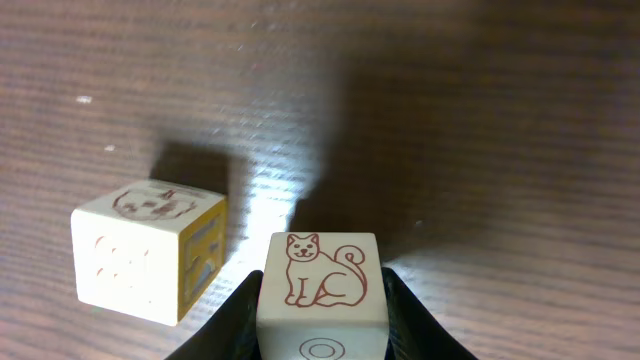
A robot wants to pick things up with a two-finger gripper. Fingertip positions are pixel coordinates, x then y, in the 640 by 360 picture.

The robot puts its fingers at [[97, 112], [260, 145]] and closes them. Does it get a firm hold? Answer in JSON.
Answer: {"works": false, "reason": "misses"}

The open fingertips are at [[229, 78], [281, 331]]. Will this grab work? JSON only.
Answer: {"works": false, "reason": "slips"}

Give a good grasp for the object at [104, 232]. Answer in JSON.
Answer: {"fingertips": [[129, 108], [213, 338]]}

